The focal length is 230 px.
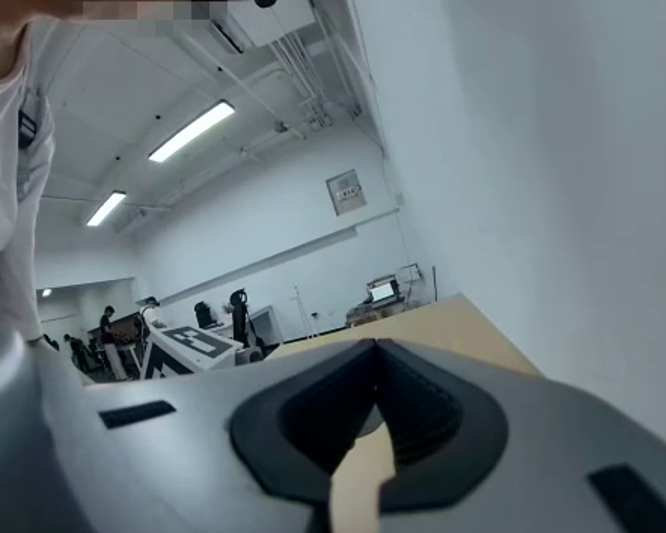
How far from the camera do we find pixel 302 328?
3477mm

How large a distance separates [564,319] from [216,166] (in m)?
3.743

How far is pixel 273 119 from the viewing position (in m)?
2.517

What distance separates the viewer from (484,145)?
27.2 centimetres

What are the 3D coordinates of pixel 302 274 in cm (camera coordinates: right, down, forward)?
(-44.1, 12.1, 329.3)

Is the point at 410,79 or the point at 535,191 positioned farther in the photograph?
the point at 410,79

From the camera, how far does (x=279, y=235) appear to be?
3.239m

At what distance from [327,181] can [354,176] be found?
1.216 ft

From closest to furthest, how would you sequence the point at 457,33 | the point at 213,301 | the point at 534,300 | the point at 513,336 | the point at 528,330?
the point at 457,33
the point at 534,300
the point at 528,330
the point at 513,336
the point at 213,301

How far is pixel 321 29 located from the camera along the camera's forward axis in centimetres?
139.8

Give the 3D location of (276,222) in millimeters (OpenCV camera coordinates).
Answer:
(-813, -617, 3208)

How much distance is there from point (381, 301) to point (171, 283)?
3.988m

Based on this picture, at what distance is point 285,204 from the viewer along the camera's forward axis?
311.5cm

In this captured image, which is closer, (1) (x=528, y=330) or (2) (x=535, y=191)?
(2) (x=535, y=191)

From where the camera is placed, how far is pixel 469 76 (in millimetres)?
218

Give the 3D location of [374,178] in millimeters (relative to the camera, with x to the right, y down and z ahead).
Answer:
(506, -1110, 2692)

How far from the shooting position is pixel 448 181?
54.1 cm

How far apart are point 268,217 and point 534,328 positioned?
328.8 cm

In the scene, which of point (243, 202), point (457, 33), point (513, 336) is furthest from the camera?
point (243, 202)

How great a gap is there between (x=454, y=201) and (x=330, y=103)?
2.536 meters

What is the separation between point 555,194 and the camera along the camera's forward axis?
0.163m

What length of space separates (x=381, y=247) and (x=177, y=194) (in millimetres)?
3398

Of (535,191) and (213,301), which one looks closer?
(535,191)
